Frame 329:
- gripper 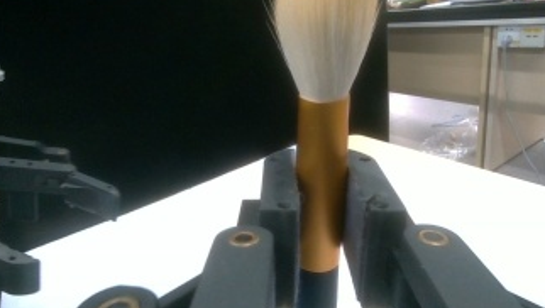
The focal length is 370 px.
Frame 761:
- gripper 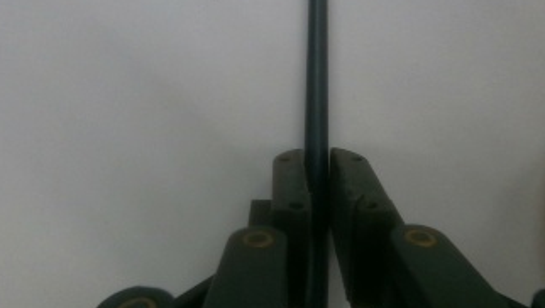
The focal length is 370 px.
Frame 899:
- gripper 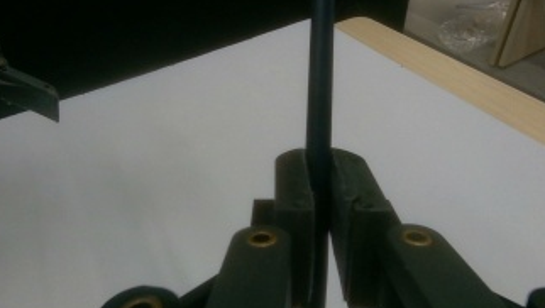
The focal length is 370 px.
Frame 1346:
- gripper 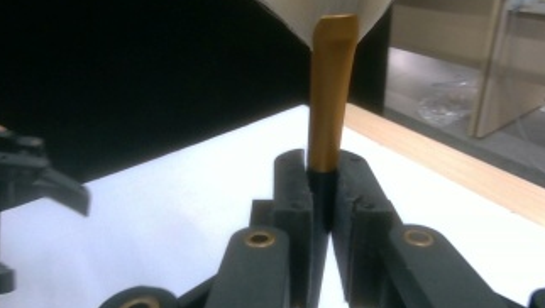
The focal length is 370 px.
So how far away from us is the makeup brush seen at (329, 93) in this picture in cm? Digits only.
8.3

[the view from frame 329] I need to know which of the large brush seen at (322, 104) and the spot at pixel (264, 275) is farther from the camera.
large brush seen at (322, 104)

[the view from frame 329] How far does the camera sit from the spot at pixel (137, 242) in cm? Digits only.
45.1

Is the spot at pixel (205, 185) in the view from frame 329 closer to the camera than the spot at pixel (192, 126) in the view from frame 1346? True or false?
True.

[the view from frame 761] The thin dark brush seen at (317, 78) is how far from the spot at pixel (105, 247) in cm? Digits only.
8.8

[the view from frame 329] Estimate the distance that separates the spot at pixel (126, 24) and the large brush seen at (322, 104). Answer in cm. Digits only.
115.8

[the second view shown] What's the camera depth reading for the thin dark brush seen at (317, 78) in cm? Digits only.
11.3

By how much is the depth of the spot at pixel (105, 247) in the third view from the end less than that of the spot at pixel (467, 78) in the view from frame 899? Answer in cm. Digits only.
35.3

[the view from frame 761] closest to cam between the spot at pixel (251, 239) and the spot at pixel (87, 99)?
spot at pixel (251, 239)

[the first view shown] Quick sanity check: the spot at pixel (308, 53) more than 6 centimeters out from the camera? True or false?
True.

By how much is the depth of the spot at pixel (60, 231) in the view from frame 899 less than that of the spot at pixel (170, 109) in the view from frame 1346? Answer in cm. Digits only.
85.1

